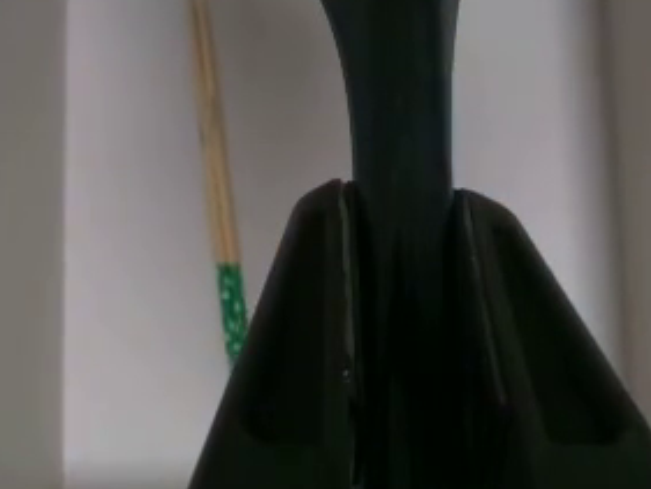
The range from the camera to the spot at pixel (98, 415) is 16.0 inches.
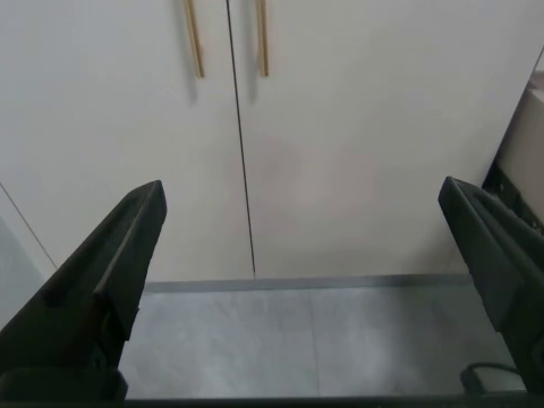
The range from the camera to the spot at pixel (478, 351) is 27.5 inches.
